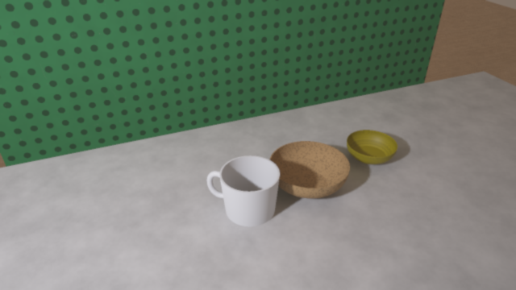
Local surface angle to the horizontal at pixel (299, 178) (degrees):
0 degrees
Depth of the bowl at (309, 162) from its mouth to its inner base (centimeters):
4.6 cm
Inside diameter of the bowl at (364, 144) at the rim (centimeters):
9.8 cm
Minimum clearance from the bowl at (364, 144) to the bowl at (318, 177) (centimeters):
4.0 cm
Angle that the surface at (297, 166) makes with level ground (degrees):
33 degrees
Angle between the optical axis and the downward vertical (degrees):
56 degrees
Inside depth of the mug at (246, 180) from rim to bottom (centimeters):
7.4 cm
